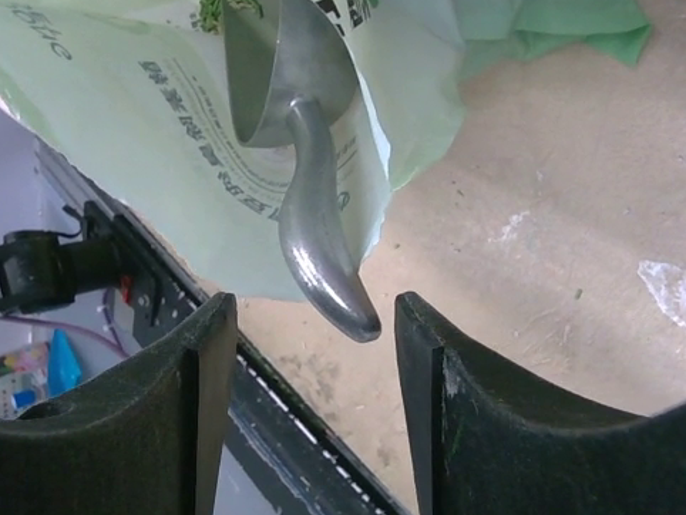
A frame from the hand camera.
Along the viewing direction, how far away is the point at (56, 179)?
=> around 80.5 cm
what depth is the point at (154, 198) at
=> around 18.5 cm
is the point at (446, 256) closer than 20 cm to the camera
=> no
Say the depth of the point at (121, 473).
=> around 6.4 cm
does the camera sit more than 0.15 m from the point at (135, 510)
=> no
